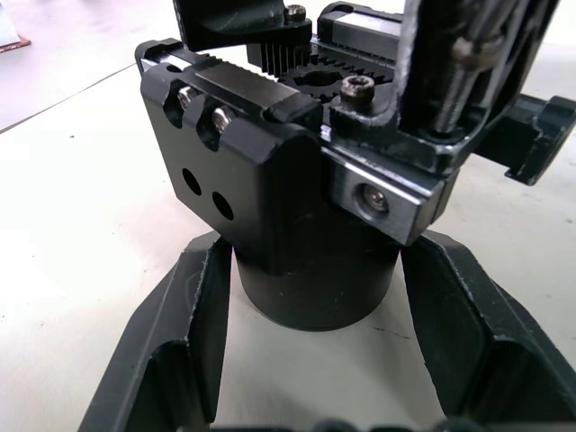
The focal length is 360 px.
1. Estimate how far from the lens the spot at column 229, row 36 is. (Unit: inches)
3 in.
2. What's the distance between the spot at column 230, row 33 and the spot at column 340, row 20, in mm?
24 mm.
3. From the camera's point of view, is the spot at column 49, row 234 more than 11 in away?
Nope.
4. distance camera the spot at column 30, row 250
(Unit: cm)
12 cm.
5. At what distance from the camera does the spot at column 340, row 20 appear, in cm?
8 cm.
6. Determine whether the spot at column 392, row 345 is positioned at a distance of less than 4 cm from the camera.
Nope.
